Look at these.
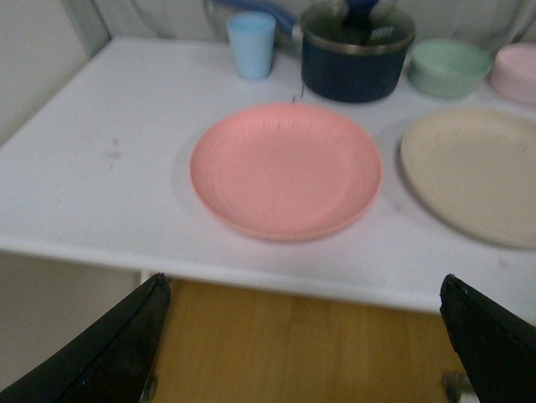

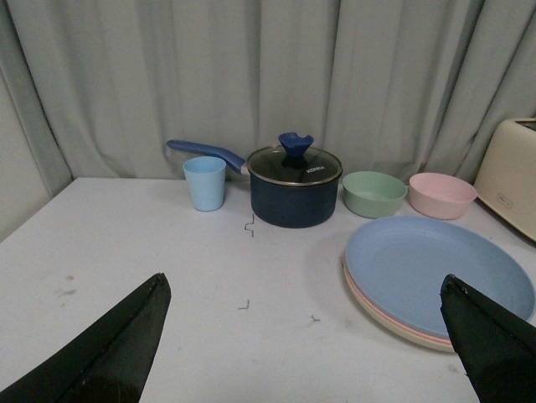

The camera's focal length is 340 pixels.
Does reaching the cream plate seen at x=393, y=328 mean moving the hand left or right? right
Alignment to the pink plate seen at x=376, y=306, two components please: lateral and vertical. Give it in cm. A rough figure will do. 12 cm right and 23 cm down
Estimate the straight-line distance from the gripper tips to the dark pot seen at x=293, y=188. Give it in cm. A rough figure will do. 44 cm
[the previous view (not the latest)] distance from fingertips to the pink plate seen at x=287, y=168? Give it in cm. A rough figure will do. 33 cm
